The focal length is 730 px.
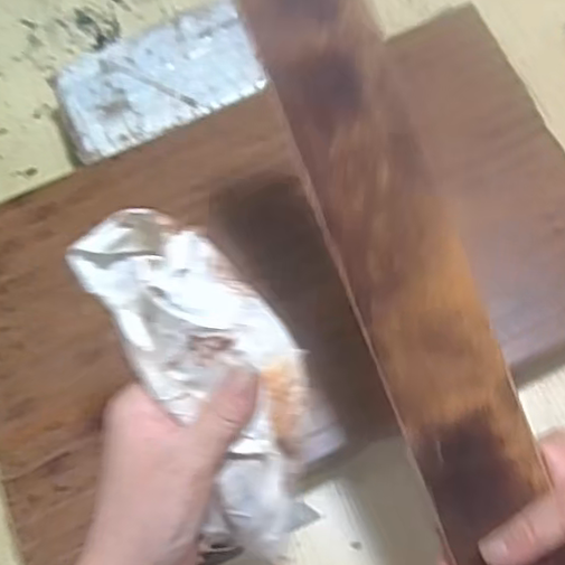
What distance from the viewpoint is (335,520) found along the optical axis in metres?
0.518

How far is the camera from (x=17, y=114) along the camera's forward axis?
677mm

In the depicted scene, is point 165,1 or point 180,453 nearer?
point 180,453

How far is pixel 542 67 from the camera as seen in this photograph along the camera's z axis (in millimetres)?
659

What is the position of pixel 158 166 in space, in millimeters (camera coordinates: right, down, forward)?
(-96, -89, 579)

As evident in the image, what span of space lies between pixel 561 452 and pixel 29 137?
0.526 meters

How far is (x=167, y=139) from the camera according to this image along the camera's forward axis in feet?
1.923

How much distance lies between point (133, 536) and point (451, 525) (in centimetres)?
16.0

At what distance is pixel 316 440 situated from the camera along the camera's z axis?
0.476m

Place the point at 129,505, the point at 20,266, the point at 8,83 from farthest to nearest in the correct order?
the point at 8,83
the point at 20,266
the point at 129,505

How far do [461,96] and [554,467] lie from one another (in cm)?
30.6

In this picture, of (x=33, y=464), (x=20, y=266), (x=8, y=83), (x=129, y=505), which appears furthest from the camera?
(x=8, y=83)

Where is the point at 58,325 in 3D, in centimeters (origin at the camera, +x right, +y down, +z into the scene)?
(-16.0, 3.1, 53.2)

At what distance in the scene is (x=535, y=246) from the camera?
0.529 m

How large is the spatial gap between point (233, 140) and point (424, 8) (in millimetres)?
249

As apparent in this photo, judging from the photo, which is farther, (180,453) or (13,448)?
(13,448)

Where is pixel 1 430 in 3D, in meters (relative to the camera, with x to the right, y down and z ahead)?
(-0.192, 0.102, 0.502)

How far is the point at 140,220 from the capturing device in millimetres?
359

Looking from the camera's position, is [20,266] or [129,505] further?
[20,266]

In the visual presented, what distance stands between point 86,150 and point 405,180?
1.066 ft

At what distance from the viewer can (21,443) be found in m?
0.496

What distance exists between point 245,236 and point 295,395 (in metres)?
0.171

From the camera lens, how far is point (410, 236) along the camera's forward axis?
0.362 metres
